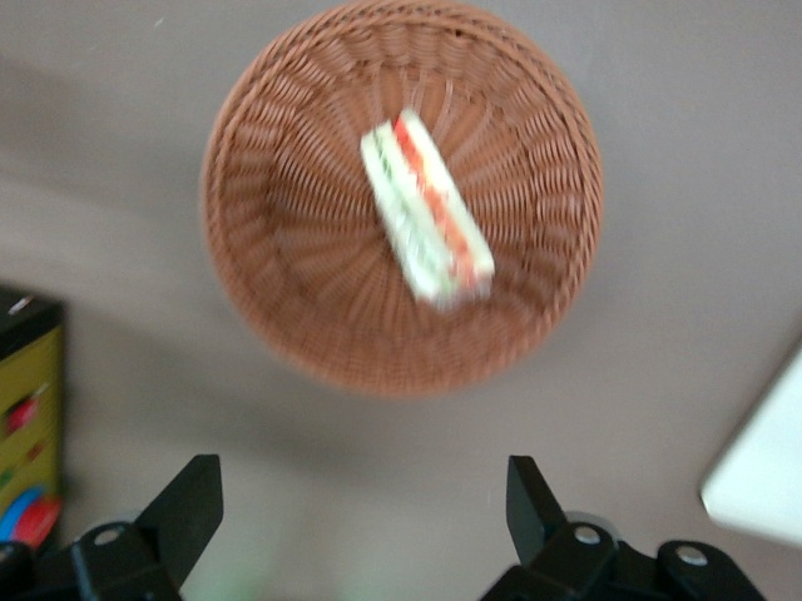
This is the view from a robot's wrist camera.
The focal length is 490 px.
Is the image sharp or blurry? Blurry
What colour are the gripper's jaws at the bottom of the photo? Black
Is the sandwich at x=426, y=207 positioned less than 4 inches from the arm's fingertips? no
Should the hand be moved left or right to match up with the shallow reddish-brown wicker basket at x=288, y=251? The answer is left.
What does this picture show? A robot gripper is above a grey surface with a round reddish-brown wicker basket holding a sandwich, with a yellow and black object at the left edge and a white object at the right edge.
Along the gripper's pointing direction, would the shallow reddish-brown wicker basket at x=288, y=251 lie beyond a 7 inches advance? yes
